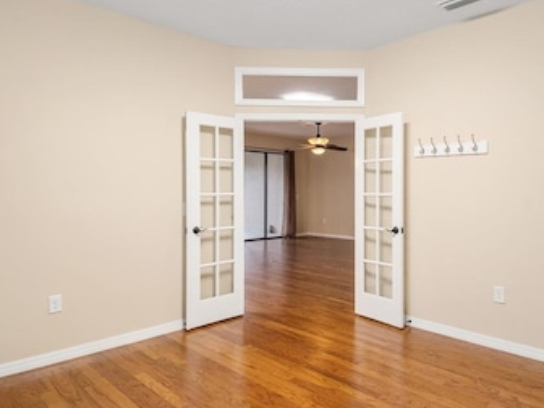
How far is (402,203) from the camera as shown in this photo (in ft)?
12.4

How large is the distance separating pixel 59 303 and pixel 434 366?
2.78m

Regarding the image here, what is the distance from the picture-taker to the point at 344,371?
9.41 feet

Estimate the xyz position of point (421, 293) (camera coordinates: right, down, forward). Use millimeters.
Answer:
(1403, 830, 3703)

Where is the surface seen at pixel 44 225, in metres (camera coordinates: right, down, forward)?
(-1.60, 0.15, 3.20)

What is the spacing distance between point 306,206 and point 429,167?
7.72m

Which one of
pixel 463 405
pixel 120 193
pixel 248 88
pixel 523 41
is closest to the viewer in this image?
pixel 463 405

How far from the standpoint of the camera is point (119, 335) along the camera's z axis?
3555 mm

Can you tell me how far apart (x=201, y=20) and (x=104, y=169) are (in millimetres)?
1461

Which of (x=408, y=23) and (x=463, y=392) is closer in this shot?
(x=463, y=392)

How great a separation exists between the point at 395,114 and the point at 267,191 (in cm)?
715

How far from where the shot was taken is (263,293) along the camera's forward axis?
5117 millimetres

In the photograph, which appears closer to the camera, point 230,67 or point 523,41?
point 523,41

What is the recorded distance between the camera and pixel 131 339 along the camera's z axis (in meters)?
3.61

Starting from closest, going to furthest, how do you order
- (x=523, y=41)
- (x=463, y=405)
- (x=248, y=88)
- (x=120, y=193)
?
(x=463, y=405) < (x=523, y=41) < (x=120, y=193) < (x=248, y=88)

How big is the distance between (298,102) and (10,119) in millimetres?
2330

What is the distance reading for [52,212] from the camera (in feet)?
10.6

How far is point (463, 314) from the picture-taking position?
3369mm

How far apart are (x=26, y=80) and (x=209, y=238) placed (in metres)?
1.90

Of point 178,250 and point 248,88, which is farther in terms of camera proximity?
point 248,88

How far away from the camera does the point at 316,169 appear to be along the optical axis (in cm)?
1112

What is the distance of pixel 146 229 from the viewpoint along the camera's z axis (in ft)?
12.2

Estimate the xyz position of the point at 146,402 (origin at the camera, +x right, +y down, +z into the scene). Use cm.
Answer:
(-72, 118, 260)
